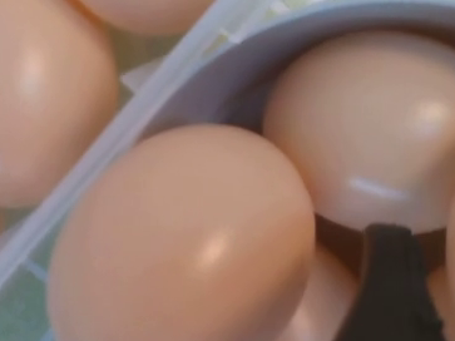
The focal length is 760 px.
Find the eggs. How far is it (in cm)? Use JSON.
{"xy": [379, 146], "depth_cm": 15.1}
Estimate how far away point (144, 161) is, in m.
0.14
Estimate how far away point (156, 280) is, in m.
0.13
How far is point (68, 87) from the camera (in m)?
0.16
